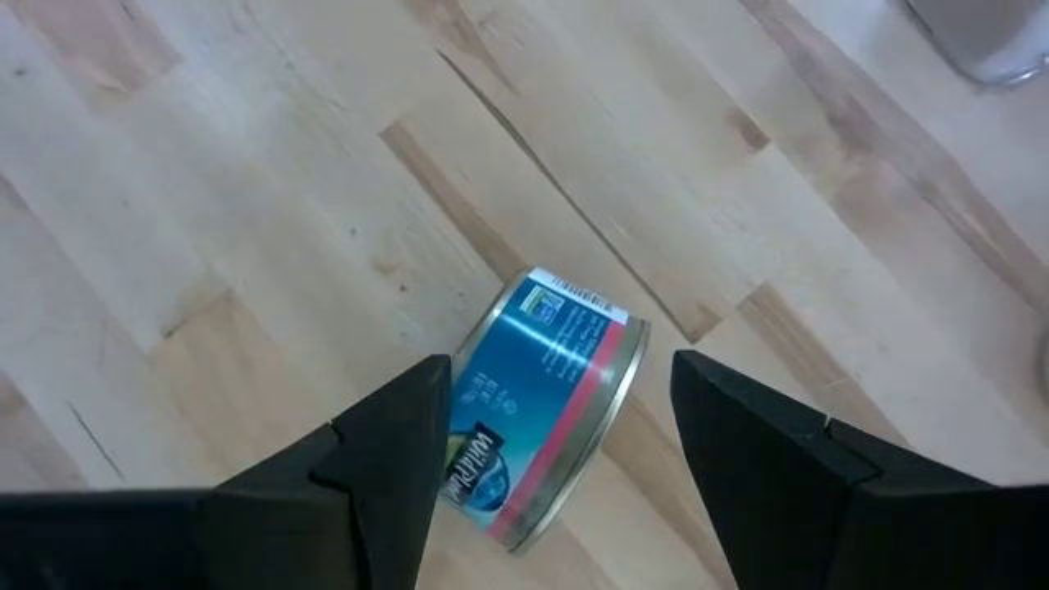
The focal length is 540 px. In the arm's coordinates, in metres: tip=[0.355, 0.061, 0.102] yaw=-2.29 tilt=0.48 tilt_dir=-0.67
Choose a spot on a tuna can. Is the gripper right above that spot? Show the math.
Tuna can: pixel (548, 358)
Spot straight below the gripper: (564, 376)
Gap right in the picture ≈ -0.004 m
Gap up in the picture ≈ 0.005 m
Picture right, in the arm's axes = (cos(yaw), sin(yaw)) = (cos(-2.29), sin(-2.29)) = (-0.659, -0.752)
Picture up, in the arm's axes = (-sin(yaw), cos(yaw)) = (0.752, -0.659)
Move = gap right × picture right + gap up × picture up = -0.004 × (-0.659, -0.752) + 0.005 × (0.752, -0.659) = (0.006, 0.000) m
Target = tip + move = (0.355, 0.061) + (0.006, 0.000) = (0.361, 0.061) m
Distance to move = √(0.006² + 0.000²) = 0.006 m
Lined up (within 0.02 m)? 0.006 < 0.02, so yes
